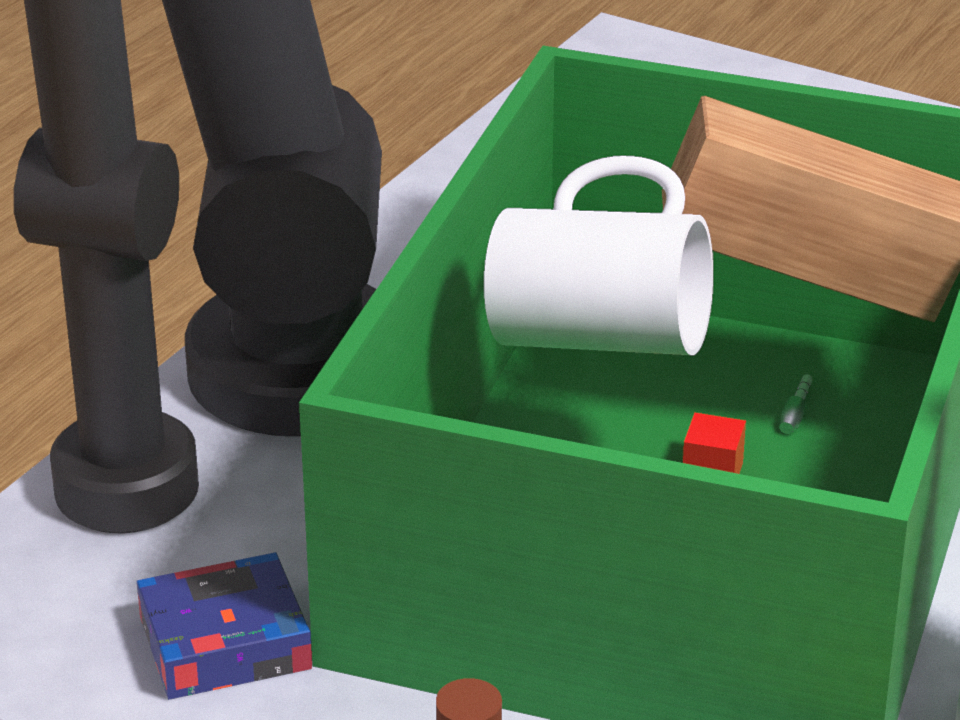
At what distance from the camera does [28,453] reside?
2.635 meters

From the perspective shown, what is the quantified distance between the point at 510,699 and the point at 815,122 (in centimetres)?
42.0

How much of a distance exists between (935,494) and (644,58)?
0.700m

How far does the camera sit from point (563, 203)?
4.585 feet

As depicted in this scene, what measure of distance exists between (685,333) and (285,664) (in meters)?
0.278

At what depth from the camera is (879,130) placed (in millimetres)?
1516

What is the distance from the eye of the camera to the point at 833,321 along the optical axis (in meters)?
1.598

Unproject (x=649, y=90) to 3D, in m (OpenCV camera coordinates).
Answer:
(0.102, -0.163, 1.551)

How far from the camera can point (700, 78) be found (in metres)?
1.536

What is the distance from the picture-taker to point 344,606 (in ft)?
4.336

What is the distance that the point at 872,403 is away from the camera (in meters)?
1.546

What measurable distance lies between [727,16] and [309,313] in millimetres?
2063

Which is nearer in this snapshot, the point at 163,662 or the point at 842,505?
the point at 842,505

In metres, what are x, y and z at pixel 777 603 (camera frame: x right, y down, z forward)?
(0.142, 0.116, 1.229)

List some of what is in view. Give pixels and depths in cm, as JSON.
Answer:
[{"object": "plug", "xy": [795, 407], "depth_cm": 152.1}, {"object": "box", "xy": [223, 625], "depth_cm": 133.9}]

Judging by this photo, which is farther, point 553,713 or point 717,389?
point 717,389

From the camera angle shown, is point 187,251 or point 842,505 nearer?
point 842,505

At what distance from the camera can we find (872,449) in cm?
150.7
